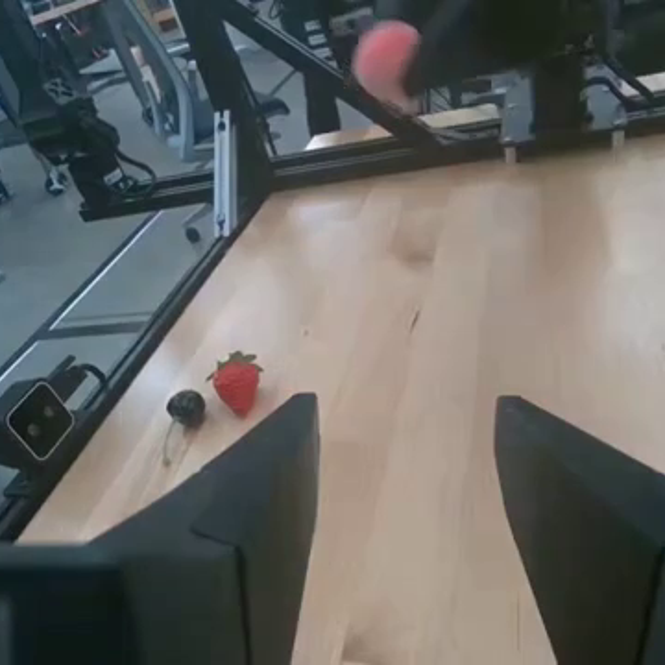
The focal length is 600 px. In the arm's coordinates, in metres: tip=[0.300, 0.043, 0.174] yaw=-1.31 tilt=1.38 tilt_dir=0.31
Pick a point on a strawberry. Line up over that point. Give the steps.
Strawberry: pixel (233, 377)
Spot straight below the gripper: below the picture
Gap right in the picture: about -0.134 m
Gap up in the picture: about 0.253 m
Picture right, in the arm's axes = (cos(yaw), sin(yaw)) = (cos(-1.31), sin(-1.31)) = (0.258, -0.966)
Picture up, in the arm's axes = (-sin(yaw), cos(yaw)) = (0.966, 0.258)
Move = gap right * picture right + gap up * picture up = -0.134 * (0.258, -0.966) + 0.253 * (0.966, 0.258) = (0.210, 0.195) m
New position = tip + move = (0.300, 0.043) + (0.210, 0.195) = (0.510, 0.238) m
Distance to move = sqrt(0.210^2 + 0.195^2) = 0.287 m
Lined up already (within 0.02 m)? 0.287 >= 0.02, so no
